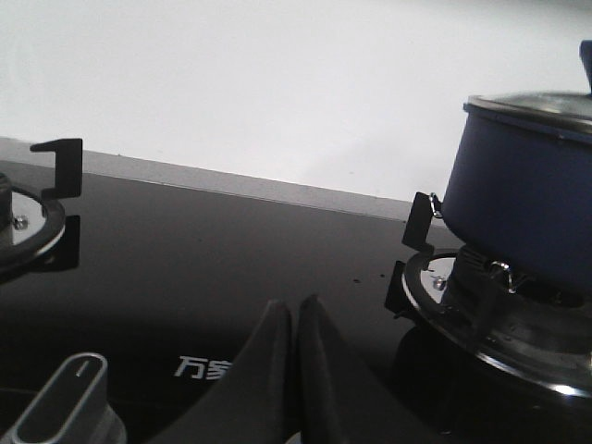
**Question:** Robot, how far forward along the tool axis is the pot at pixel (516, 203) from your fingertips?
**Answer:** 15.4 cm

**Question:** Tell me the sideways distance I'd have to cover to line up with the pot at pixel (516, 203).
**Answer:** 13.2 cm right

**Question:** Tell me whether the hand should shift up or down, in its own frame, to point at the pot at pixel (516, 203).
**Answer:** down

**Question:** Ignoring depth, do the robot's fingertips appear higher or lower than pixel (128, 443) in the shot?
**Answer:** higher

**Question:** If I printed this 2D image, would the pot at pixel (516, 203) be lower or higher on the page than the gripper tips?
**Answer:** higher

